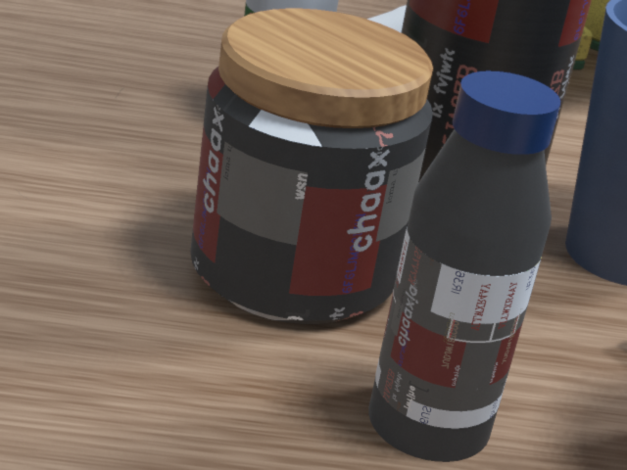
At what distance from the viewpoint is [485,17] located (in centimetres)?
49.7

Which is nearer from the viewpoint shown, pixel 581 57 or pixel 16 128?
pixel 16 128

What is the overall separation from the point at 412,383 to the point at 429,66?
0.12 metres

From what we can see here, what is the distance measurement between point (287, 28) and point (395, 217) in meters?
0.08

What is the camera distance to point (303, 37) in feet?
1.43

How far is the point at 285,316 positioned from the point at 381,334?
0.129ft

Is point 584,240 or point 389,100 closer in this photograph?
point 389,100

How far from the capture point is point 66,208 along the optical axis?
500mm

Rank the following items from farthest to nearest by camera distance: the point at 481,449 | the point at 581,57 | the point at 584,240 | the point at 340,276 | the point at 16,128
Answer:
the point at 581,57
the point at 16,128
the point at 584,240
the point at 340,276
the point at 481,449

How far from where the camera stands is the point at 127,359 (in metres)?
0.42

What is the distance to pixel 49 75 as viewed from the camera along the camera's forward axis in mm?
611

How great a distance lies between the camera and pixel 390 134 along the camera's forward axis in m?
0.41

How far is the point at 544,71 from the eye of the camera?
0.51 metres

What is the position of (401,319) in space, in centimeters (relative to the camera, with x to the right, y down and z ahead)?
(2.8, 2.7, 37.9)

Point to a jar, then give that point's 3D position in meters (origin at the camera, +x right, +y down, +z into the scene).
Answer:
[309,164], at (-0.002, -0.025, 0.409)

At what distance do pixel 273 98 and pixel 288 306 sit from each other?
0.271ft

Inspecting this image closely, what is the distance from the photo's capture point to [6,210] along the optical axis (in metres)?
0.49

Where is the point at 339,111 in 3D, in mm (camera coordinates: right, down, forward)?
(9, -43, 402)
